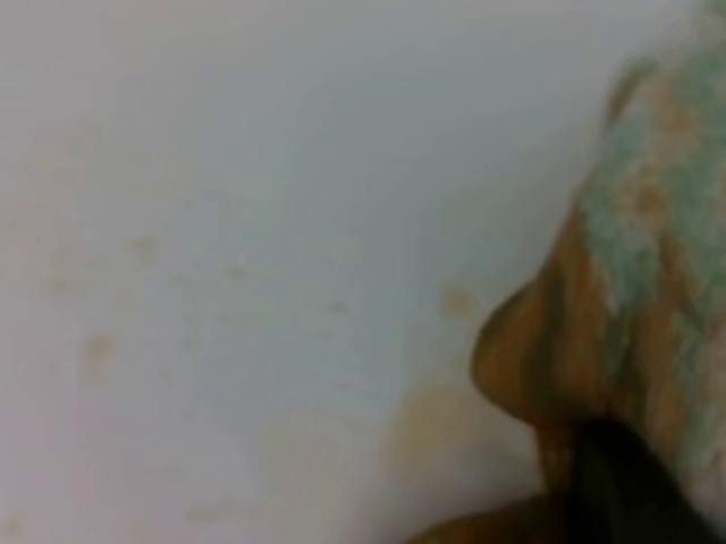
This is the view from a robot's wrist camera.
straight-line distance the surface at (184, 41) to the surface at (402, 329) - 80 millimeters
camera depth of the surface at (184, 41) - 154 millimeters
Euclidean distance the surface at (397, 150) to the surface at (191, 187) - 46 millimeters
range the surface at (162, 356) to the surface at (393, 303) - 51 millimeters
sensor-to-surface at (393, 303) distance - 151 millimeters
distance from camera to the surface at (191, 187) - 151 millimeters
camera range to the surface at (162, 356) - 149 millimeters
